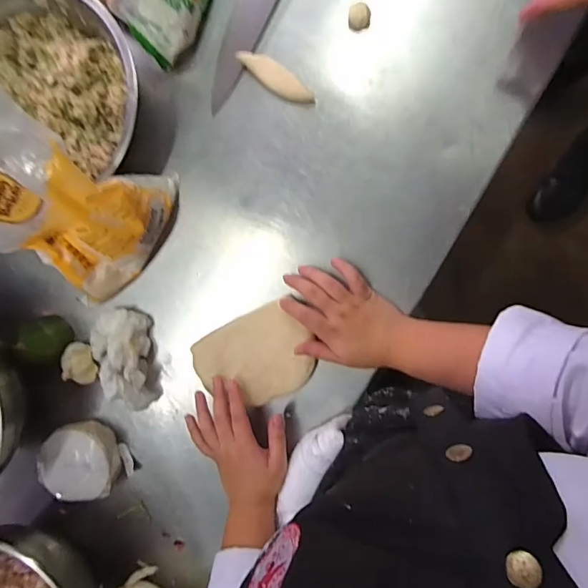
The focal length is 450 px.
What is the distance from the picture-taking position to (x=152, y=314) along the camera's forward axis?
1.829 feet

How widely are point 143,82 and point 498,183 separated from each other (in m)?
1.066

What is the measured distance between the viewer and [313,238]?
1.728ft

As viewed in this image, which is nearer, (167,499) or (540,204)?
(167,499)

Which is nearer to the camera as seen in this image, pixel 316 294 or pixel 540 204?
pixel 316 294

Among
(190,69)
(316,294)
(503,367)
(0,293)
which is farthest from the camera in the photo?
(0,293)

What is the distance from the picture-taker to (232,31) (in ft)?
1.717

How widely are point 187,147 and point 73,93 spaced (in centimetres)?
13.6

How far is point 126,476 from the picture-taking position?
0.572 metres

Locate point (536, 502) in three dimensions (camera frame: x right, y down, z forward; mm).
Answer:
(116, 100, 215)

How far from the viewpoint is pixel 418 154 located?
1.667 feet

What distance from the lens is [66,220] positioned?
17.81 inches

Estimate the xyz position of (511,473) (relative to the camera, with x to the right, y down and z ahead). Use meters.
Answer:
(0.111, 0.092, 0.230)

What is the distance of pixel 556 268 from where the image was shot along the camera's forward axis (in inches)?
52.64

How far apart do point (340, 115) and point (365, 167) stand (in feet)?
0.215

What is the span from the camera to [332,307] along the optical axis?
48.3cm

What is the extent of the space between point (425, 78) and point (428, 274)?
0.719 feet

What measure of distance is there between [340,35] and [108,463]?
22.61 inches

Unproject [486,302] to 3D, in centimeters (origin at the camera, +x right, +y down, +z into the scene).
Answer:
(59.3, 2.7, 138.3)

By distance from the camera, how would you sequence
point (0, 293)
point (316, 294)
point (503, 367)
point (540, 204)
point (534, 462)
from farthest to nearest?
point (540, 204), point (0, 293), point (316, 294), point (503, 367), point (534, 462)

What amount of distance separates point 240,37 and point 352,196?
0.225 meters

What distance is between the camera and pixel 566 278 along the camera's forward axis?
1.330m

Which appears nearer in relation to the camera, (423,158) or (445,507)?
(445,507)
